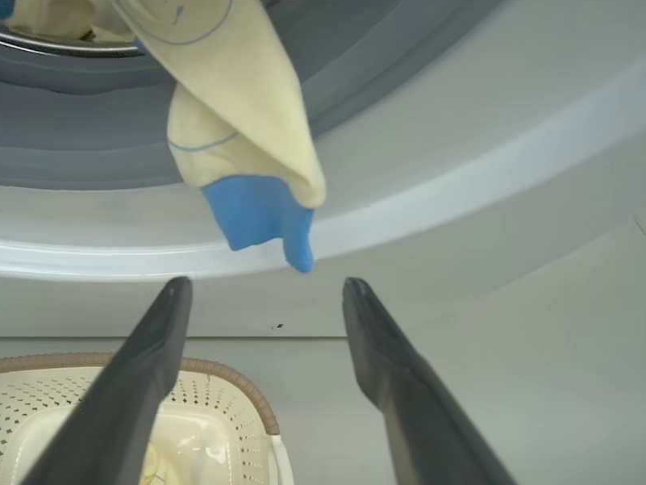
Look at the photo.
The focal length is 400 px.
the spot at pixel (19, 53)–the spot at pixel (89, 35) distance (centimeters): 3.7
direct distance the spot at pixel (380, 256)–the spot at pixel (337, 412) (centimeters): 31.7
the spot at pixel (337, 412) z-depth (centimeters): 48.5
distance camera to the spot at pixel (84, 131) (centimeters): 16.5
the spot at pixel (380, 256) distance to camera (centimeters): 23.6
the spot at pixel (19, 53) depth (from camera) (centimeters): 17.4
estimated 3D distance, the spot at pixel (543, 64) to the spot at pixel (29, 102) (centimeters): 21.7
